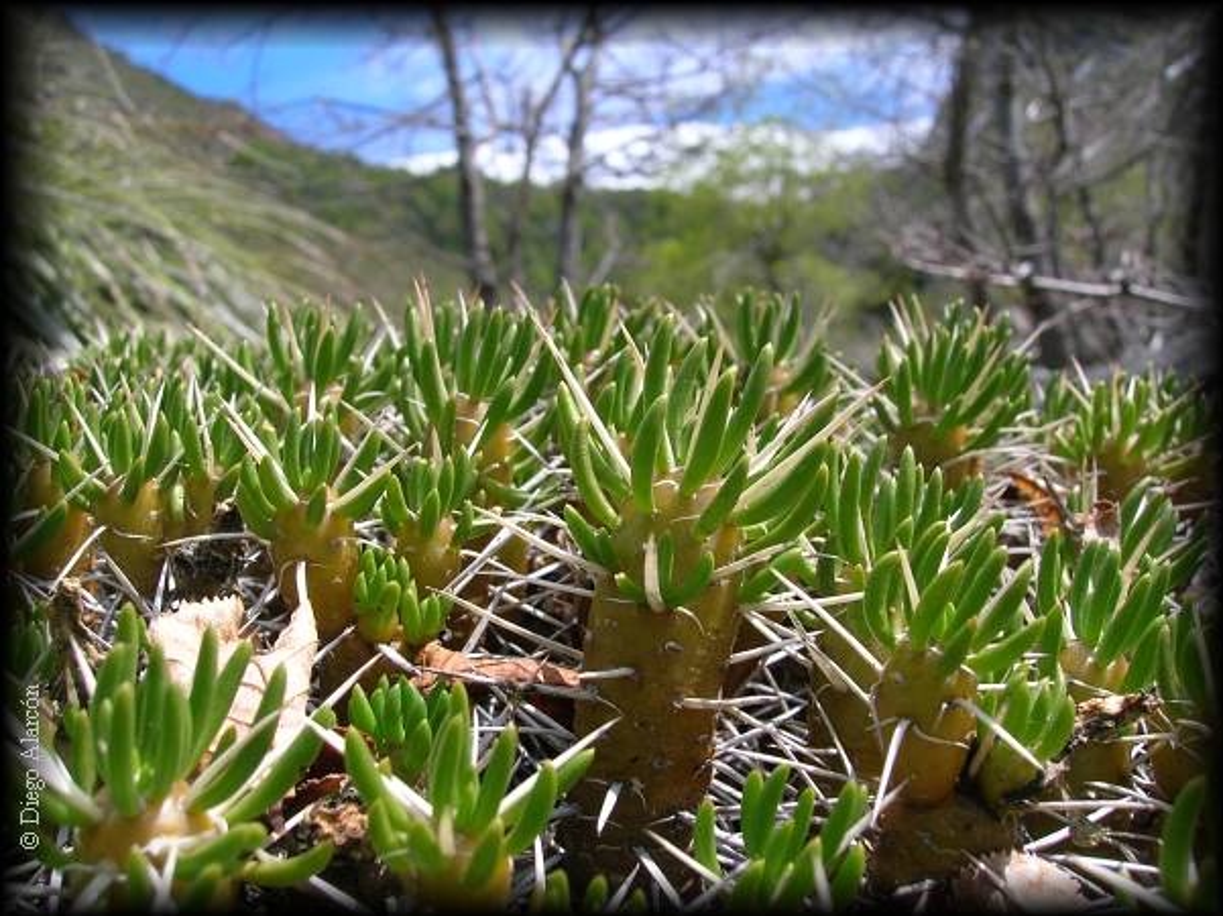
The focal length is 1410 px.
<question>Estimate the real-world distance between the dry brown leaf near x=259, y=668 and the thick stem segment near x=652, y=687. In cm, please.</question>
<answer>About 3.0 centimetres.</answer>
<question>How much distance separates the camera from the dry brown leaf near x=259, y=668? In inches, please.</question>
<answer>Around 4.2 inches.</answer>
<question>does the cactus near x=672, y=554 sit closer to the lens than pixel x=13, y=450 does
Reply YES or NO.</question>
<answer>YES</answer>
